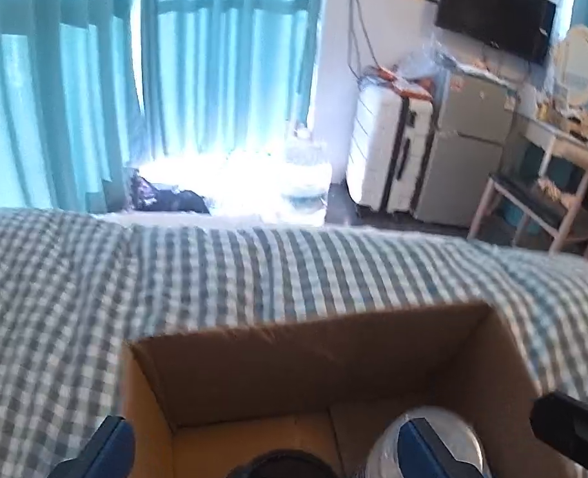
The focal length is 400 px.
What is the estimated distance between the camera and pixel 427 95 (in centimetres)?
166.0

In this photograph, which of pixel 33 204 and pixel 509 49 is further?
pixel 509 49

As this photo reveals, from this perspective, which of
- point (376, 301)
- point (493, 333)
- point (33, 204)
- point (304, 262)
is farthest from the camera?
point (33, 204)

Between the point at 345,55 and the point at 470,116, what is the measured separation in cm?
70.0

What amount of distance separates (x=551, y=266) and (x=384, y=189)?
1521mm

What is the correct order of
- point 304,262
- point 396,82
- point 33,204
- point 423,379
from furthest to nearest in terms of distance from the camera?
point 396,82
point 33,204
point 304,262
point 423,379

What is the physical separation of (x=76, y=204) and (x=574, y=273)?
1459 mm

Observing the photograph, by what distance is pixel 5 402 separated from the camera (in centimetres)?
22.9

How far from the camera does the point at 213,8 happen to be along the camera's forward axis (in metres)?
1.824

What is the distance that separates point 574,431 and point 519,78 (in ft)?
8.019

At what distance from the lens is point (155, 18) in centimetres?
177.4

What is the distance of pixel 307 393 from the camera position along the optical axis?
24.6cm

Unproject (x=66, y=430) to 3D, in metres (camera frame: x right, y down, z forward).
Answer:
(-0.167, 0.134, 0.230)

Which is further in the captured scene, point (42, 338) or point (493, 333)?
point (42, 338)

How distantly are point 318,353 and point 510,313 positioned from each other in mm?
226

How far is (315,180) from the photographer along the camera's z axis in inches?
63.09

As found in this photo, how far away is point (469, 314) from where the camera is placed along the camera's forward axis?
0.742 feet

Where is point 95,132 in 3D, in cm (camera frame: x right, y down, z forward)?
(-78.3, -46.5, 143.5)

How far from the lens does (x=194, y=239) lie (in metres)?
0.428

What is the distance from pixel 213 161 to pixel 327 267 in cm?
187.9

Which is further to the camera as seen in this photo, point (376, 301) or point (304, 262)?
point (304, 262)

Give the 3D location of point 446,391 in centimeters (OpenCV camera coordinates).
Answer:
(11.4, 10.7, 26.1)

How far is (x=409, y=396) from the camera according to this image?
27.9 cm
